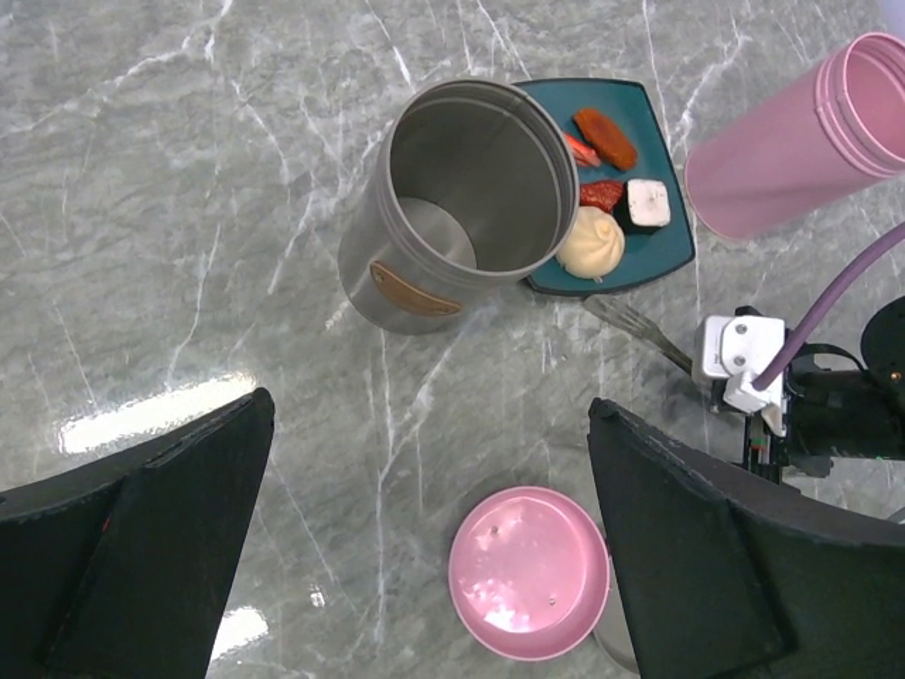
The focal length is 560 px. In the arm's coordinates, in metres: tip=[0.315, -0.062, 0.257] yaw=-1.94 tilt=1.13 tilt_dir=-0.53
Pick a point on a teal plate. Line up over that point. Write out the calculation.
Teal plate: pixel (665, 251)
Spot straight below the gripper: (328, 444)
Offset right in the picture ≈ 0.272 m
Offset up in the picture ≈ 0.170 m
Picture right, in the arm's axes = (cos(yaw), sin(yaw)) = (cos(-1.94), sin(-1.94)) = (-0.361, -0.933)
Picture up, in the arm's axes = (-sin(yaw), cos(yaw)) = (0.933, -0.361)
Move = offset right × picture right + offset up × picture up = 0.272 × (-0.361, -0.933) + 0.170 × (0.933, -0.361) = (0.060, -0.315) m
Target = tip + move = (0.315, -0.062) + (0.060, -0.315) = (0.375, -0.377) m
Length of the move = √(0.060² + (-0.315)²) = 0.321 m
Lined up before the move (within 0.02 m)? 0.321 ≥ 0.02, so no
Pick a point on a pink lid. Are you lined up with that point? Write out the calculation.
Pink lid: pixel (529, 565)
Spot straight below the gripper: (328, 444)
Offset right in the picture ≈ 0.147 m
Offset up in the picture ≈ -0.083 m
Picture right, in the arm's axes = (cos(yaw), sin(yaw)) = (cos(-1.94), sin(-1.94)) = (-0.361, -0.933)
Picture up, in the arm's axes = (-sin(yaw), cos(yaw)) = (0.933, -0.361)
Move = offset right × picture right + offset up × picture up = 0.147 × (-0.361, -0.933) + (-0.083) × (0.933, -0.361) = (-0.131, -0.107) m
Target = tip + move = (0.315, -0.062) + (-0.131, -0.107) = (0.184, -0.169) m
Length of the move = √((-0.131)² + (-0.107)²) = 0.169 m
Lined up (within 0.02 m)? 0.169 ≥ 0.02, so no
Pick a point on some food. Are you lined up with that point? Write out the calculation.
Food: pixel (601, 133)
Spot straight below the gripper: (328, 444)
Offset right in the picture ≈ 0.209 m
Offset up in the picture ≈ 0.264 m
Picture right, in the arm's axes = (cos(yaw), sin(yaw)) = (cos(-1.94), sin(-1.94)) = (-0.361, -0.933)
Picture up, in the arm's axes = (-sin(yaw), cos(yaw)) = (0.933, -0.361)
Move = offset right × picture right + offset up × picture up = 0.209 × (-0.361, -0.933) + 0.264 × (0.933, -0.361) = (0.171, -0.290) m
Target = tip + move = (0.315, -0.062) + (0.171, -0.290) = (0.486, -0.352) m
Length of the move = √(0.171² + (-0.290)²) = 0.337 m
Lined up (within 0.02 m)? 0.337 ≥ 0.02, so no
